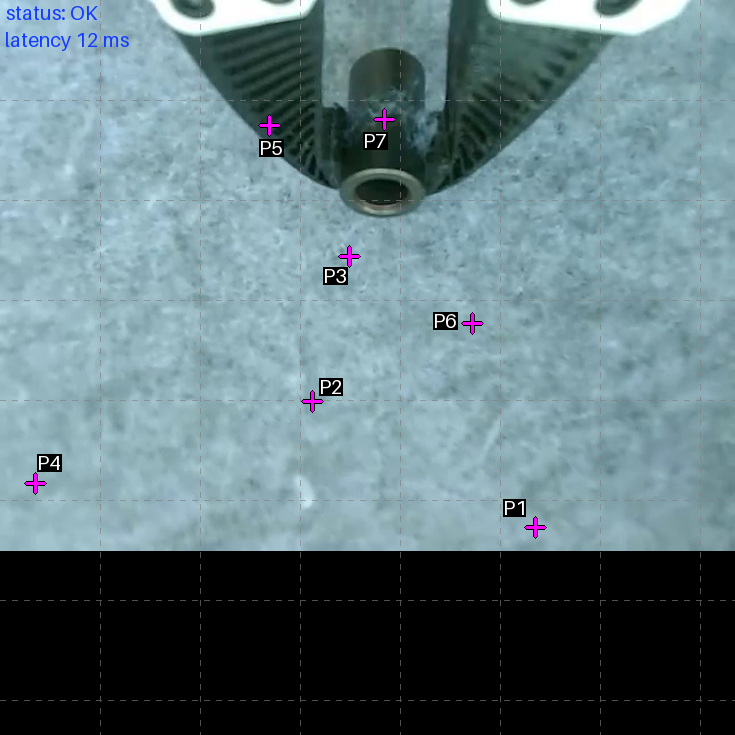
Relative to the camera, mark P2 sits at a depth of 142 millimetres.
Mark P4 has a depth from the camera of 135 millimetres.
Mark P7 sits 111 millimetres from the camera.
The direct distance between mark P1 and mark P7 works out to 122 millimetres.
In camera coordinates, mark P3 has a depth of 142 millimetres.
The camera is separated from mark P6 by 146 millimetres.
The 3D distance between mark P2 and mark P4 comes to 75 millimetres.
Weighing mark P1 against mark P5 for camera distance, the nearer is mark P5.
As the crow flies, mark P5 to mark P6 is 80 millimetres.
